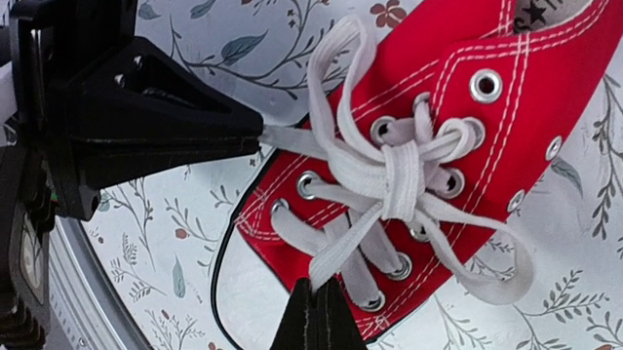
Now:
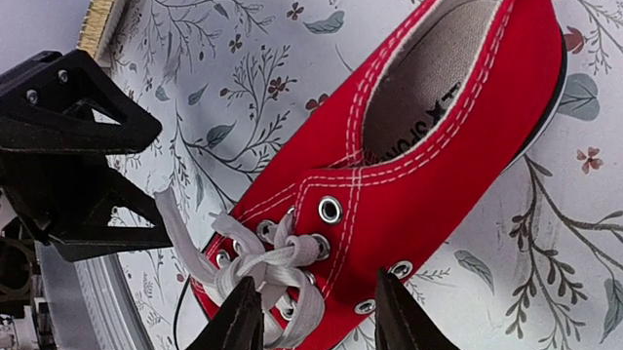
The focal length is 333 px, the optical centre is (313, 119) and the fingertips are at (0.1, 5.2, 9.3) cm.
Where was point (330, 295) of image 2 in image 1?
[486, 191]
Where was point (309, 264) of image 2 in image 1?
[464, 155]
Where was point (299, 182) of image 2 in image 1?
[443, 59]
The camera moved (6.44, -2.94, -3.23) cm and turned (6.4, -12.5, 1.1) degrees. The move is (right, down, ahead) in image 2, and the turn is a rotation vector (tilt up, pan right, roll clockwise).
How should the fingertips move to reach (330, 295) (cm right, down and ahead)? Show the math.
In image 1: (486, 191)
Lens distortion: too large to triangulate
Depth ≈ 10.2 cm
Right of the camera ≈ 0.6 cm
Down from the camera ≈ 6.0 cm
From the fingertips = (right, down, depth) - fingertips = (0.6, 6.0, 10.2) - (0.1, 5.2, 9.3) = (0.5, 0.8, 0.9) cm
Between the fingers? maybe
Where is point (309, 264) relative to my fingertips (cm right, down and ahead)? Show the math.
In image 1: (464, 155)
Lens distortion: small
With the camera's turn undone = (464, 155) rotated by (-6.4, 12.5, -1.1) degrees = (569, 197)
Disparity in x = 569 - 309 = 260 px
Pixels from centre = 569 - 313 = 256 px
Depth = (focal length · move right - pixels from centre · move ahead) / disparity = (333 · 6.44 - 256 · (-3.23)) / 260 = (2144.52 - (-826.88)) / 260 = 2971.4 / 260 = 11.4 cm
Right of the camera ≈ -0.1 cm
Down from the camera ≈ 5.3 cm
From the fingertips = (right, down, depth) - fingertips = (-0.1, 5.3, 11.4) - (0.1, 5.2, 9.3) = (-0.2, 0.1, 2.1) cm
Between the fingers? no
